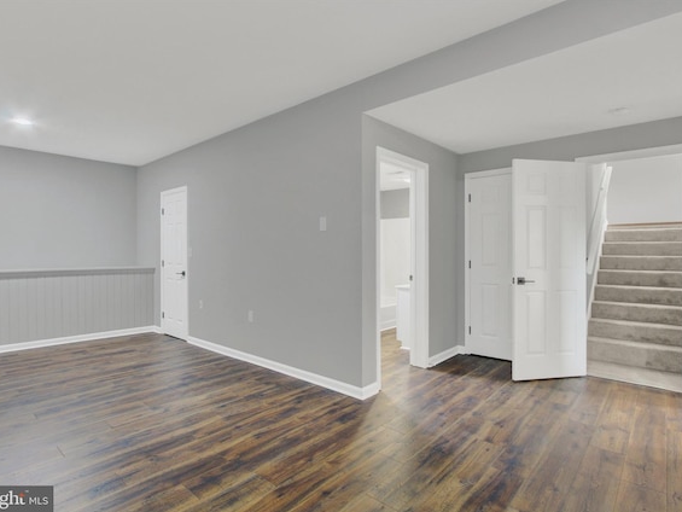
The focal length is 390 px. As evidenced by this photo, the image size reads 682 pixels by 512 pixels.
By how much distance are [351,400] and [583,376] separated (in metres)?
2.35

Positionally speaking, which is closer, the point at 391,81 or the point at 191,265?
the point at 391,81

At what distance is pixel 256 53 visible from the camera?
2819 mm

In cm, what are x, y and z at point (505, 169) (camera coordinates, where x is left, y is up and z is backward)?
(-182, 96, -427)

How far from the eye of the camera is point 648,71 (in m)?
2.48

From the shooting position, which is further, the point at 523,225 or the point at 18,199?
the point at 18,199

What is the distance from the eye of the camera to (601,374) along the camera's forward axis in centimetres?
379

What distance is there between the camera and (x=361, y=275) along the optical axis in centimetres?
330

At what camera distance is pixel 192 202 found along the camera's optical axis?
5.34 m

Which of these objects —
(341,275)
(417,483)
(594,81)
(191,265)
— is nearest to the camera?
(417,483)

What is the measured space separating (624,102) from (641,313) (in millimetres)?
2682

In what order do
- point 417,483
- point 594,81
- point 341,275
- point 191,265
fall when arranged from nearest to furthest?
point 417,483 < point 594,81 < point 341,275 < point 191,265

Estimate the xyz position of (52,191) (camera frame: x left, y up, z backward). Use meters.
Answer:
(4.17, 0.94, -5.86)

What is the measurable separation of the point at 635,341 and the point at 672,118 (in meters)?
2.36

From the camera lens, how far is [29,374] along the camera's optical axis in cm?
408

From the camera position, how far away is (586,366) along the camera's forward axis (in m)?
3.85

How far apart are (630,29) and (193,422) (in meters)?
3.65

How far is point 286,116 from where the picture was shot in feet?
13.0

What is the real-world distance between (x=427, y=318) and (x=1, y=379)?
425 cm

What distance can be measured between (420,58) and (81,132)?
414 cm

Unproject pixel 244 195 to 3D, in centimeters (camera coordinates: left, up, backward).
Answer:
(109, 69, -448)

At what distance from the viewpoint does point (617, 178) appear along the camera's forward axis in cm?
659
